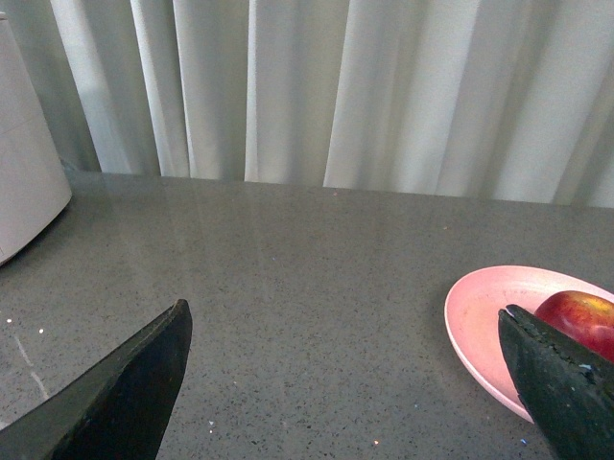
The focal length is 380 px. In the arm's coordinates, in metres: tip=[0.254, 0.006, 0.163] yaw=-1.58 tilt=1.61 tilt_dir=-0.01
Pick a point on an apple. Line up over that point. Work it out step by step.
Apple: at (582, 315)
Going straight down, the gripper lands: below the image
Offset right in the image: about 0.245 m
Offset up in the image: about 0.188 m
Image right, in the arm's axes = (cos(yaw), sin(yaw)) = (cos(-1.58), sin(-1.58)) = (-0.009, -1.000)
Image up, in the arm's axes = (-sin(yaw), cos(yaw)) = (1.000, -0.009)
Move = offset right * image right + offset up * image up = 0.245 * (-0.009, -1.000) + 0.188 * (1.000, -0.009) = (0.186, -0.247) m
Target = tip + move = (0.254, 0.006) + (0.186, -0.247) = (0.440, -0.241) m
Length of the move = sqrt(0.186^2 + (-0.247)^2) = 0.309 m
Lined up before moving (within 0.02 m)? 0.309 >= 0.02, so no
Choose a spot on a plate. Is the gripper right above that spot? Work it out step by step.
Plate: at (476, 299)
Going straight down, the gripper lands: below the image
Offset right in the image: about 0.199 m
Offset up in the image: about 0.285 m
Image right, in the arm's axes = (cos(yaw), sin(yaw)) = (cos(-1.58), sin(-1.58)) = (-0.009, -1.000)
Image up, in the arm's axes = (-sin(yaw), cos(yaw)) = (1.000, -0.009)
Move = offset right * image right + offset up * image up = 0.199 * (-0.009, -1.000) + 0.285 * (1.000, -0.009) = (0.283, -0.202) m
Target = tip + move = (0.254, 0.006) + (0.283, -0.202) = (0.537, -0.196) m
Length of the move = sqrt(0.283^2 + (-0.202)^2) = 0.348 m
Lined up (within 0.02 m)? 0.348 >= 0.02, so no
